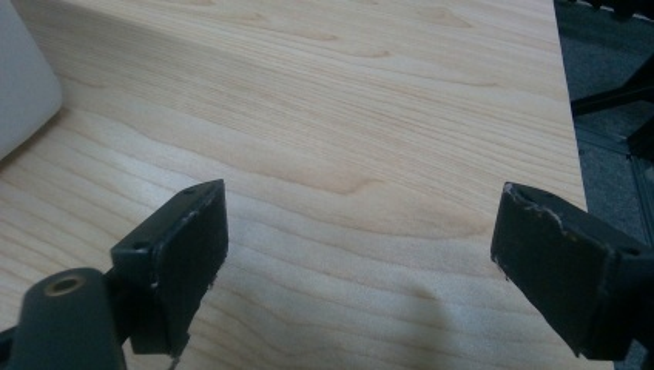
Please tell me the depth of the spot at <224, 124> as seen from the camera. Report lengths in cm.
~15.2 centimeters
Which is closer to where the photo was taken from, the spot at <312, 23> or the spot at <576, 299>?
the spot at <576, 299>
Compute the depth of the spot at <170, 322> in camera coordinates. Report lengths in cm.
~6.7 centimeters
